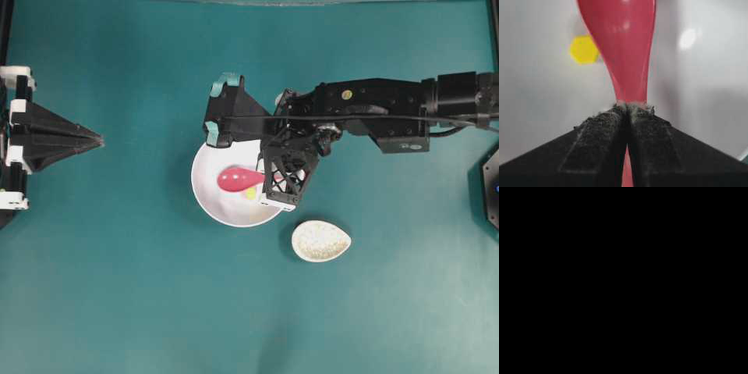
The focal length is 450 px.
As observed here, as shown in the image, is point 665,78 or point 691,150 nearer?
point 691,150

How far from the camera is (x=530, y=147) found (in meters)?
0.198

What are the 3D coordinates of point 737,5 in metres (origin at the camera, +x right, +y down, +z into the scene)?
(0.049, -0.038, 0.193)

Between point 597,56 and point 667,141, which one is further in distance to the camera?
point 597,56

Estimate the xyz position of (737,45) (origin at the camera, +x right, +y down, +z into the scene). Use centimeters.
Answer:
(5.0, -2.1, 19.4)

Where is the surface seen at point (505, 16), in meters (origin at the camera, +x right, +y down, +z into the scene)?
(-0.054, -0.035, 0.205)

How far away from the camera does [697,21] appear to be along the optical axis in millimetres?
209

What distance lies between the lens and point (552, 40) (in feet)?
0.713

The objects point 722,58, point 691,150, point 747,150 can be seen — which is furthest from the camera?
point 722,58

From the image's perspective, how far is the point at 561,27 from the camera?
0.217 m

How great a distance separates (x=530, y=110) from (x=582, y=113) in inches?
0.99

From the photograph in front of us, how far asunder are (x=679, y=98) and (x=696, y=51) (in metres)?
0.023

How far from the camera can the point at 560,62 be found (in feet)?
0.718

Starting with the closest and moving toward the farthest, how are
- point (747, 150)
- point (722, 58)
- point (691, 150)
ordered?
point (691, 150) < point (747, 150) < point (722, 58)

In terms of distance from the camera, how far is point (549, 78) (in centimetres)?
21.6

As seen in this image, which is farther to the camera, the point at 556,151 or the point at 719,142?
the point at 719,142

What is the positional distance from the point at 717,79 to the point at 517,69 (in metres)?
0.092

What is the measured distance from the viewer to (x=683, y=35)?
0.699 feet

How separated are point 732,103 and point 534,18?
10.0 cm

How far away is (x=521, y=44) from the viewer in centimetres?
21.1

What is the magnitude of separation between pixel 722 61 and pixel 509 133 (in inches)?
3.91

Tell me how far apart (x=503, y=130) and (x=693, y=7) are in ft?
0.336

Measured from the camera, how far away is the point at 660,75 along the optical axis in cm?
21.7
